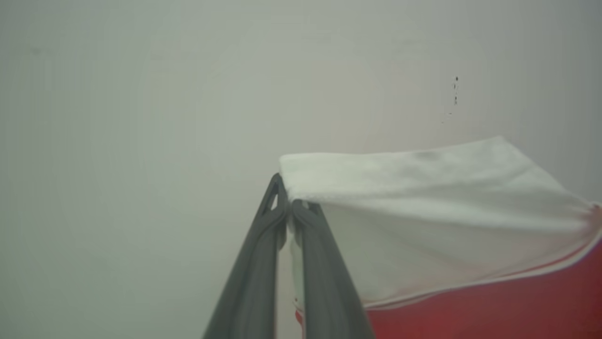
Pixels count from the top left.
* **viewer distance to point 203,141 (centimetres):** 39
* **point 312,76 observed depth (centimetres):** 39
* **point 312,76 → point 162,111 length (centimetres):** 24
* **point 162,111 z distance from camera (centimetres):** 36
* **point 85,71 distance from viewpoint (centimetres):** 34
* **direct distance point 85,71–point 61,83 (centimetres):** 4
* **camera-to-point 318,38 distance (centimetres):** 38
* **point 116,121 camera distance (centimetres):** 35
